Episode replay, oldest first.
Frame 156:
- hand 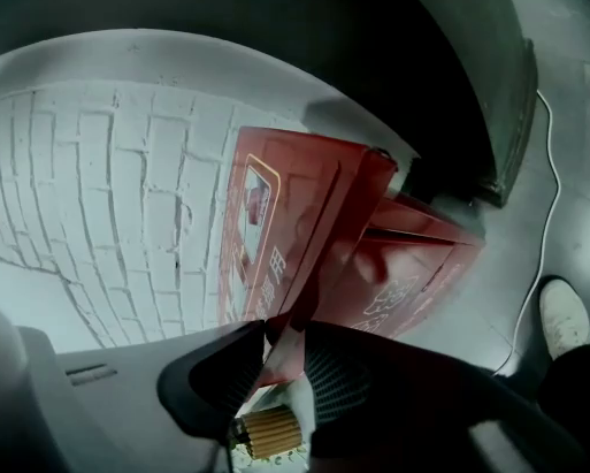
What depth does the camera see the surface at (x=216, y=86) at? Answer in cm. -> It's about 20.6 cm away.
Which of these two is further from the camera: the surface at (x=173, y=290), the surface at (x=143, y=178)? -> Looks like the surface at (x=173, y=290).
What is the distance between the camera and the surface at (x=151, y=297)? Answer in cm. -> The surface at (x=151, y=297) sits about 36.0 cm away.
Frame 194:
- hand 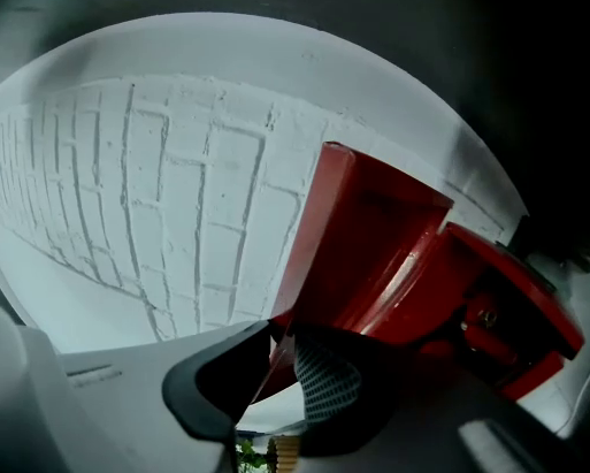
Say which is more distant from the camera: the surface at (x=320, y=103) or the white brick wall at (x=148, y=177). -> I think the white brick wall at (x=148, y=177).
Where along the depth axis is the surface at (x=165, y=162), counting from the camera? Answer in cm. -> I'd estimate 18.1 cm.
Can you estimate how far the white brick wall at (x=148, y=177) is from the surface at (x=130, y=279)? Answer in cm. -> It comes to 24.3 cm.
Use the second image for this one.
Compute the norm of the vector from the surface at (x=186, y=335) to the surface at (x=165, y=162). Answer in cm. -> 41.9 cm or so.
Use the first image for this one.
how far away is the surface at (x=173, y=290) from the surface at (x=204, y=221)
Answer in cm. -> I get 22.1 cm.
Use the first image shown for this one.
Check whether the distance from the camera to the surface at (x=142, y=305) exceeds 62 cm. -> no
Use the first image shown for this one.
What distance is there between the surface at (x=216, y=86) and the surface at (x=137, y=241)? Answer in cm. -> 31.9 cm or so.
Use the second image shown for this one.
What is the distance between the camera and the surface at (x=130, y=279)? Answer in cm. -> It's 27.6 cm away.
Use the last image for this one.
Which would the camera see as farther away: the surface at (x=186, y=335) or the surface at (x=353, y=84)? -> That's the surface at (x=186, y=335).
